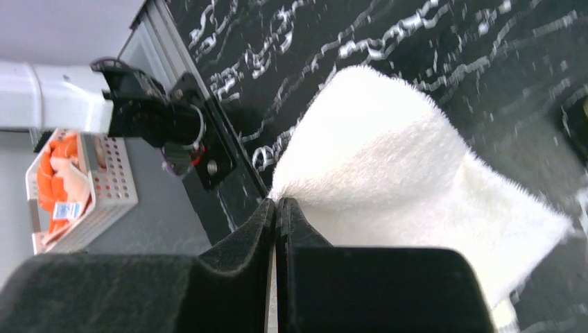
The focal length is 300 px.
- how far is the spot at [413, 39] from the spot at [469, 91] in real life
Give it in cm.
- 8 cm.
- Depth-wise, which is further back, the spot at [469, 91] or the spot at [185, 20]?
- The spot at [185, 20].
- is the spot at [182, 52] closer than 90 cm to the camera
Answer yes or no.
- Yes.
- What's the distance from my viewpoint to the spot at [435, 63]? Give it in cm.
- 28 cm.
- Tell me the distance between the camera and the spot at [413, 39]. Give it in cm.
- 30 cm.
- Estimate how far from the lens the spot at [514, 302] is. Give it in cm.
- 24 cm.
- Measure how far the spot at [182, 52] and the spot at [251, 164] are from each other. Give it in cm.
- 26 cm.
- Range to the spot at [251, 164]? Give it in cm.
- 41 cm.
